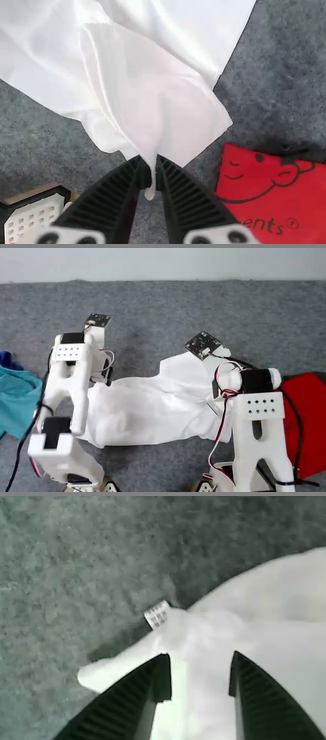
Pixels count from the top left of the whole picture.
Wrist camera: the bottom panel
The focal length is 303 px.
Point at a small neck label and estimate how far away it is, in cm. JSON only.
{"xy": [157, 615], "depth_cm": 15.9}
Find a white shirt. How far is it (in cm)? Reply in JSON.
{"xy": [298, 627], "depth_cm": 16.2}
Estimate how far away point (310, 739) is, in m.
0.082
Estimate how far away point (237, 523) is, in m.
0.143
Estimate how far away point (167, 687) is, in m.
0.124
